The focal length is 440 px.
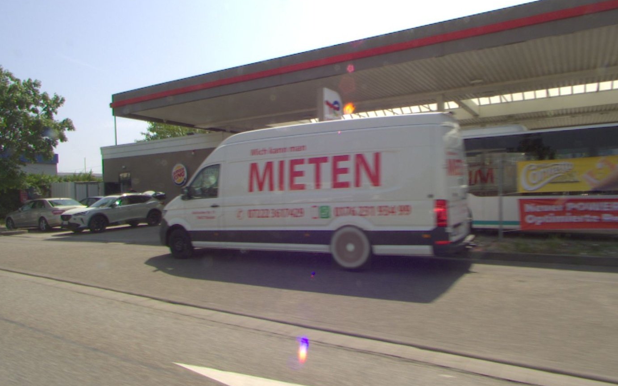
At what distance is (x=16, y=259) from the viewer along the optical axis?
38.9 ft

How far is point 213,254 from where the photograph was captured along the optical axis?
1122cm

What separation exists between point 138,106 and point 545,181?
15675mm

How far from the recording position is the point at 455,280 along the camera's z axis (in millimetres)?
7231

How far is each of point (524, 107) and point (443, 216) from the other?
17301 millimetres

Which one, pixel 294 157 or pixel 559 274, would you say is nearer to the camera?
pixel 559 274

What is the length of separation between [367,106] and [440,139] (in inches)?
446

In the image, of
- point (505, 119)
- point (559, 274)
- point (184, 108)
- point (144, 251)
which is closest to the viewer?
point (559, 274)

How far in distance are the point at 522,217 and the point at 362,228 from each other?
459 centimetres

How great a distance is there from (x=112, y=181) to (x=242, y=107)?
14.0 m

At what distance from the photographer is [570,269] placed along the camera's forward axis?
7.69 meters

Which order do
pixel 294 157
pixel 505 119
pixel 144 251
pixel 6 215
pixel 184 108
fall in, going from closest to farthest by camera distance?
pixel 294 157 < pixel 144 251 < pixel 184 108 < pixel 505 119 < pixel 6 215

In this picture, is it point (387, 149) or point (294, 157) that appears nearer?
point (387, 149)

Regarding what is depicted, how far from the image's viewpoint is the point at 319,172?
27.6 feet

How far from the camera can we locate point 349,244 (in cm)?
806

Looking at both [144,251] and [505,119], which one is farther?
[505,119]

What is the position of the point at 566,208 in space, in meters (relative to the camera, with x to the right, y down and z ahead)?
(5.77, 0.33, 9.63)

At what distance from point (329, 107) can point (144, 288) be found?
6.25 meters

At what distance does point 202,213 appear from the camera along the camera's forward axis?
993cm

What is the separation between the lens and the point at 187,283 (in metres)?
7.99

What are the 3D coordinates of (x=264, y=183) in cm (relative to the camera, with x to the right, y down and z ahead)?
(-91, -19, 906)

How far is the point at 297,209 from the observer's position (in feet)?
28.2

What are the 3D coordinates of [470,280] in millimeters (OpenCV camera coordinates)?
(2719, 1414, 7285)
